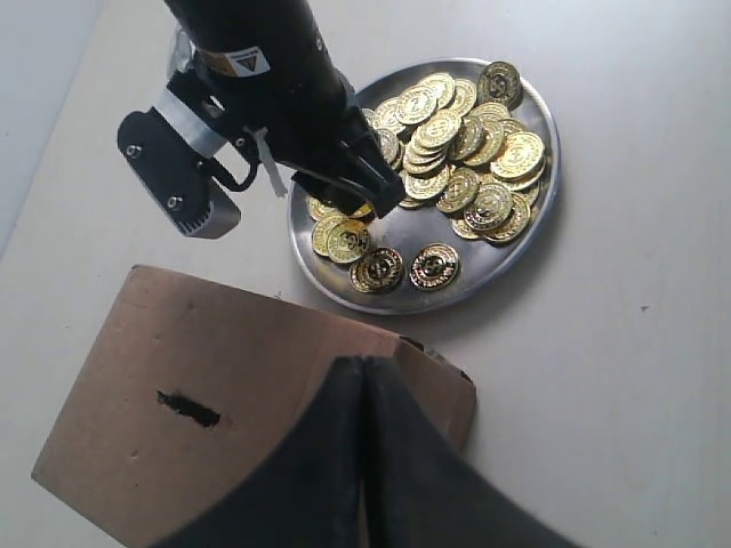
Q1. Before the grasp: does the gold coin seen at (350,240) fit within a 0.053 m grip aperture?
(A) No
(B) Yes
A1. (B)

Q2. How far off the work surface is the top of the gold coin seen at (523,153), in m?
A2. 0.016 m

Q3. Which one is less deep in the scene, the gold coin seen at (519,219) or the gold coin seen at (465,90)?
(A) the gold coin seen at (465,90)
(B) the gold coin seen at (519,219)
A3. (B)

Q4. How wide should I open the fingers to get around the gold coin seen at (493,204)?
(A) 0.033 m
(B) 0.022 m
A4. (A)

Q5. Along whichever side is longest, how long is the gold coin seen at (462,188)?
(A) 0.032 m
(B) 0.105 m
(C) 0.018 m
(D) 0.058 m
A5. (A)

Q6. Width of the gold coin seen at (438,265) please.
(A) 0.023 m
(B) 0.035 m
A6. (B)

